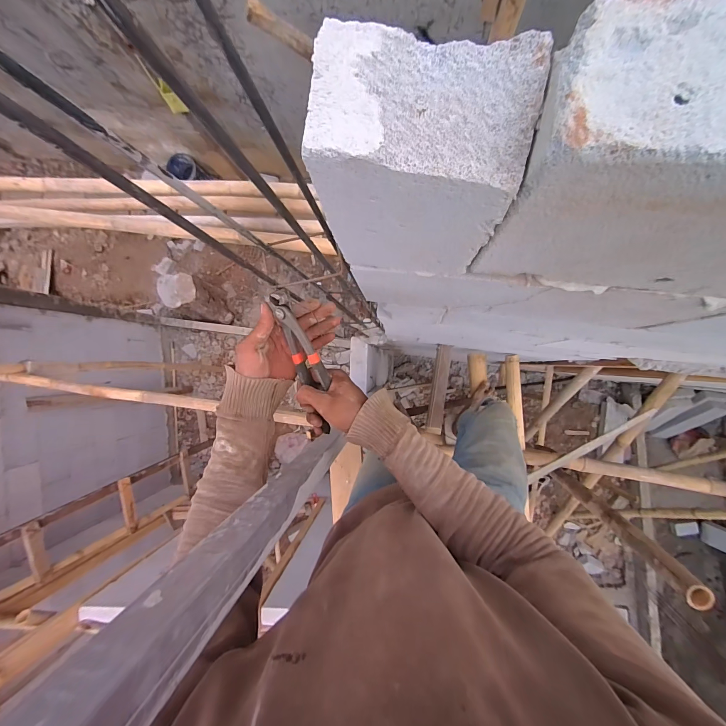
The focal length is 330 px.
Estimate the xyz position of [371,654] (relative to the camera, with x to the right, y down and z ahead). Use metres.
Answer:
(0.007, 0.216, 0.245)

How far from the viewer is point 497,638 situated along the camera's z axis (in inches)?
9.46

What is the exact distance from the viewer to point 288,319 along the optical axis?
0.41 meters

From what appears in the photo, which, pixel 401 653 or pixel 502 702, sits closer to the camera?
pixel 502 702

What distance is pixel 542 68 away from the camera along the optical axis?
0.17 meters

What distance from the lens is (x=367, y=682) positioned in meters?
0.23

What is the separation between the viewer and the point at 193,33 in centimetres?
196.3

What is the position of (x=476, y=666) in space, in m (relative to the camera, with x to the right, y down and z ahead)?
(0.076, 0.203, 0.221)

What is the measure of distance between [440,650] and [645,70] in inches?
13.90

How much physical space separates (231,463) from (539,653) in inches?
13.96

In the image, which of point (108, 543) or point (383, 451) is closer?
point (383, 451)

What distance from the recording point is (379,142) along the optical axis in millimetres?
172

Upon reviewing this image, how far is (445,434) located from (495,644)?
3.601 ft

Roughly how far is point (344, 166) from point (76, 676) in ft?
0.88

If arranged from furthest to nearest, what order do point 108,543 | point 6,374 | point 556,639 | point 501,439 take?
point 108,543 > point 6,374 > point 501,439 > point 556,639

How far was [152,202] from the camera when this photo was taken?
0.21 m

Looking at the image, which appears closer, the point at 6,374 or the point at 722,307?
the point at 722,307

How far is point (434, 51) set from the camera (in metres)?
0.18

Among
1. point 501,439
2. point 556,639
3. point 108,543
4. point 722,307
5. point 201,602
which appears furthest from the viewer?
point 108,543

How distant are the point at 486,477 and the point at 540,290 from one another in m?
0.42

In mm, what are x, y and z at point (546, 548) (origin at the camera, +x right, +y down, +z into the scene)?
(199, 201, 358)

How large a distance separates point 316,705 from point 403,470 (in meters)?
0.24

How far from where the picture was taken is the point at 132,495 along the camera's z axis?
6.817 feet
